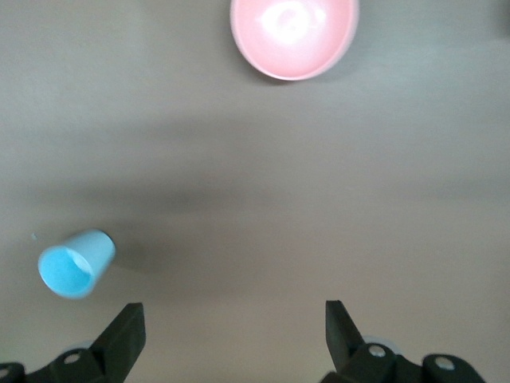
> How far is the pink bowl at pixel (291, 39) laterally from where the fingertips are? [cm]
That's 5.6 cm to the right.
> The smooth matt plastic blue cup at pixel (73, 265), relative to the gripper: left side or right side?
Left, I think.
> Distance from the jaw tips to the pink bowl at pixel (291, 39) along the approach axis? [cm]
Around 24.8 cm forward.
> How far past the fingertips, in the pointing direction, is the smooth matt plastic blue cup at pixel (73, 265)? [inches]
About 11.9 in.
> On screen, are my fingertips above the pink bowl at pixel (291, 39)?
No.
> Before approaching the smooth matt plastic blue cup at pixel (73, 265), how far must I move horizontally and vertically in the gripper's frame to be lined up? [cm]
Move the gripper 26.9 cm to the left and 8.8 cm down.
